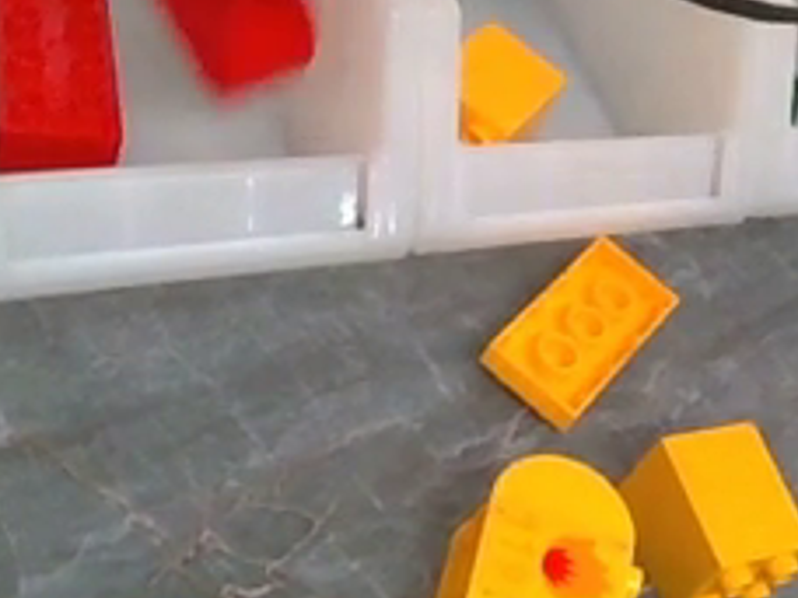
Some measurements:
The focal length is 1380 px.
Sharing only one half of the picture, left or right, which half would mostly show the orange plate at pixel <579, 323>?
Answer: right
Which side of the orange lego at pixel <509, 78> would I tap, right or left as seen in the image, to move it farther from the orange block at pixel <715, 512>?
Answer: right
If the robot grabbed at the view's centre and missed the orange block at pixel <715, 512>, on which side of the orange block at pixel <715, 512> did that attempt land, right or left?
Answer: left
